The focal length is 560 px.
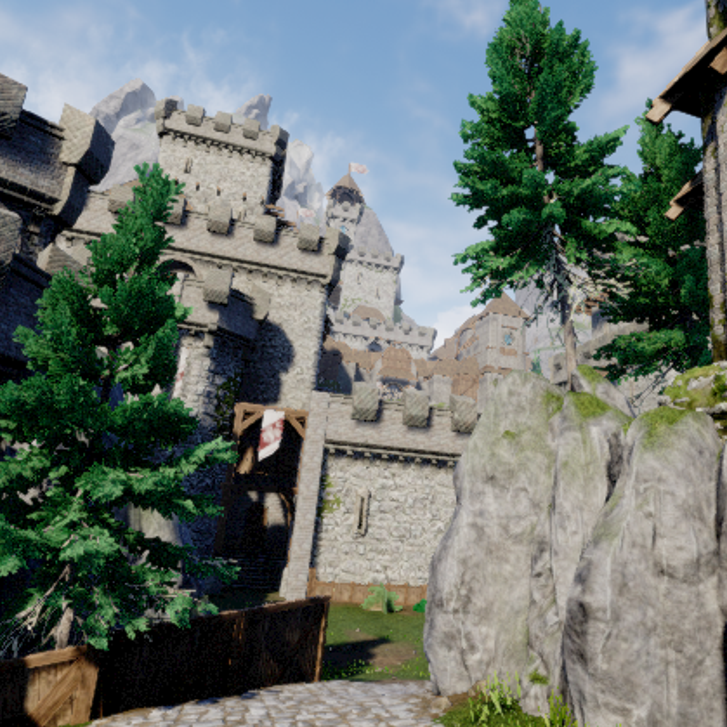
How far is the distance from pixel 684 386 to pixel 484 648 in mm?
5325

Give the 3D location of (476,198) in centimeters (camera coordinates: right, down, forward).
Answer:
(317, -454, 1500)

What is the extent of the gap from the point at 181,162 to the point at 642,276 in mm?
46558

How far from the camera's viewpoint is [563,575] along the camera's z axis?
26.7 ft

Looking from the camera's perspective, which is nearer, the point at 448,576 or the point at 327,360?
the point at 448,576

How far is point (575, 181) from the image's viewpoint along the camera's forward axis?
14039mm

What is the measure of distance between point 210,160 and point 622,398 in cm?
4956

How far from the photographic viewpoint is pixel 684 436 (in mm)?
7237

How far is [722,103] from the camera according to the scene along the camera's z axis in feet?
30.6

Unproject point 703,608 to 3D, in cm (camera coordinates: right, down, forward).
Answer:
(387, 277, 599)

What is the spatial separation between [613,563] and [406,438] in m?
25.6

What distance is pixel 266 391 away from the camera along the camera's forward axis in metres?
37.3

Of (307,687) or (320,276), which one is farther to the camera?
(320,276)

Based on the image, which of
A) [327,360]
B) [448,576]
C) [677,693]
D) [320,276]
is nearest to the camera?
[677,693]

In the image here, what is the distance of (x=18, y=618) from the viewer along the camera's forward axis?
435 inches

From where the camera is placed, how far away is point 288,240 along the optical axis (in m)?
39.4

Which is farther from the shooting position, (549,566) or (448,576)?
(448,576)

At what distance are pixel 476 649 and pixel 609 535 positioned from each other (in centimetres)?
358

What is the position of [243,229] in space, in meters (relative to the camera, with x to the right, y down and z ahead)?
(-7.97, -9.16, 38.89)

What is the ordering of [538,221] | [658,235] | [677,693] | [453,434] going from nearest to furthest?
[677,693] → [538,221] → [658,235] → [453,434]

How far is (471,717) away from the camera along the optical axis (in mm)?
7345

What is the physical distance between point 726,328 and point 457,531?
5802 millimetres

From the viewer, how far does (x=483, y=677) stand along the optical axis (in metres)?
8.62
